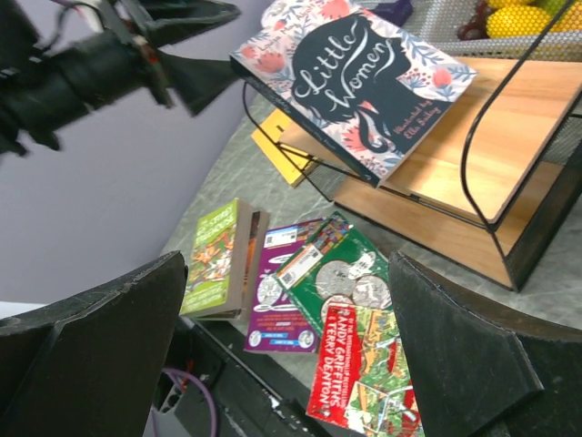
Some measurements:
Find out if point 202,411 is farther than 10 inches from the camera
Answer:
yep
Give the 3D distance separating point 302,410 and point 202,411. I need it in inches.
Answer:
7.0 inches
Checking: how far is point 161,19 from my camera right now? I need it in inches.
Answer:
11.2 inches
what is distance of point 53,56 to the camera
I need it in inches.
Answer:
11.8 inches
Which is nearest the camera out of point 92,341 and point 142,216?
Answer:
point 92,341
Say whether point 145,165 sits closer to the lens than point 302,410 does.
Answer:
nope
